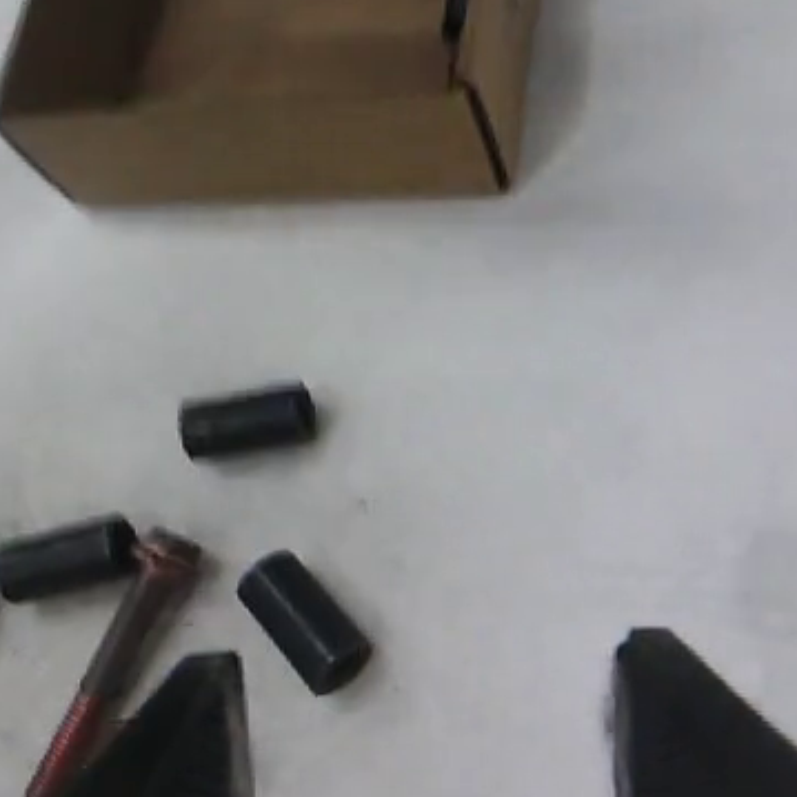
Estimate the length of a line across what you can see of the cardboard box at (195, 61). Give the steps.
Physical span ≈ 15.8 cm
Edges: (5, 61), (527, 61)
Span in the image = 527 - 5 = 522 px
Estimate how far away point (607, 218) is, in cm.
30.1
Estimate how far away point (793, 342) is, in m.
0.271
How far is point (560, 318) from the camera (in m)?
0.292
